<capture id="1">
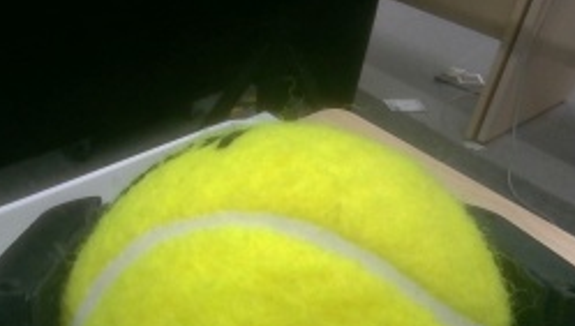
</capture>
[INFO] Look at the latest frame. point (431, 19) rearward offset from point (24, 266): 254.8 centimetres.
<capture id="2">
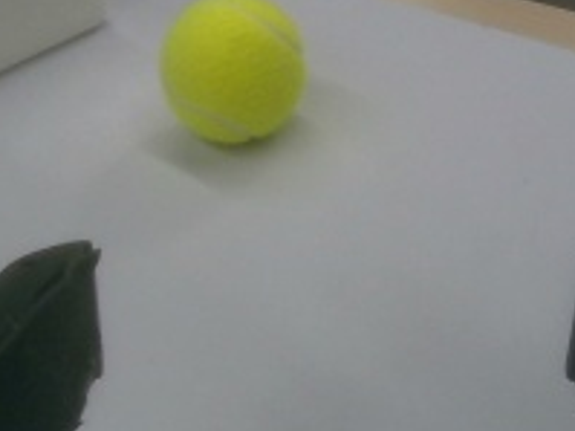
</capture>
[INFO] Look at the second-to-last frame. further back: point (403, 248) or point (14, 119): Point (14, 119).
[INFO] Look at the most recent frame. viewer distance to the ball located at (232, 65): 26.4 centimetres.
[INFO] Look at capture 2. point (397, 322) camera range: 22.4 centimetres.
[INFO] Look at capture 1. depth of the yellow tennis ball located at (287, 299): 4.8 centimetres.
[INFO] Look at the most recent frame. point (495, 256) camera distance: 24.6 centimetres.
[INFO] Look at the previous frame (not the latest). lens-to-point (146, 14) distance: 118.9 centimetres.
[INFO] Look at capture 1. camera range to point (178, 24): 126.2 centimetres.
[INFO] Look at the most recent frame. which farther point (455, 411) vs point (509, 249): Point (509, 249).
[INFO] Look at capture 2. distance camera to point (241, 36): 26.4 centimetres.
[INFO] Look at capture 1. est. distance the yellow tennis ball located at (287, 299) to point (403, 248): 1.4 centimetres.
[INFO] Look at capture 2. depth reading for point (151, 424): 19.8 centimetres.
